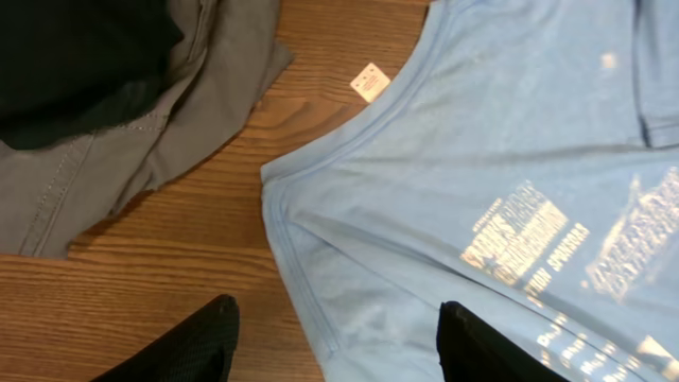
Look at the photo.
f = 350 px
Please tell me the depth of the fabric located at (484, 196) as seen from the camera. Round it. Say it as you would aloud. twenty-eight centimetres
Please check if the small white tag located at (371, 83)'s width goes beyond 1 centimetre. yes
